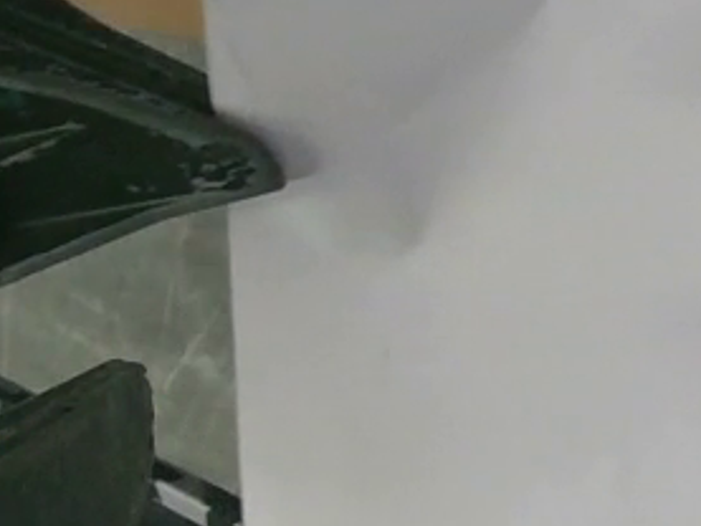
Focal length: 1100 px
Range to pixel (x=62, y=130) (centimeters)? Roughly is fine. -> 22 centimeters
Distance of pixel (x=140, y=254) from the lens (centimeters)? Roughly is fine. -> 44 centimeters
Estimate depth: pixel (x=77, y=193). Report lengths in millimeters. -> 227 millimeters
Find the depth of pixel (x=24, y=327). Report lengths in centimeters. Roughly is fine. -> 50 centimeters
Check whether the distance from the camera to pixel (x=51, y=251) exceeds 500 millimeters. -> no
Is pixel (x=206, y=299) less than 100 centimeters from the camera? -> yes
